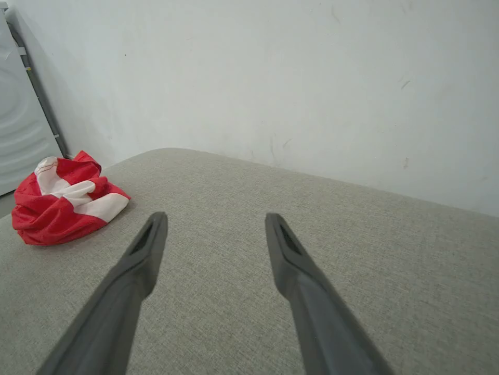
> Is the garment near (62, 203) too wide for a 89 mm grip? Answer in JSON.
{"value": true}
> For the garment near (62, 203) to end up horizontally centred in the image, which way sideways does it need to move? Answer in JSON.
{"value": "right"}
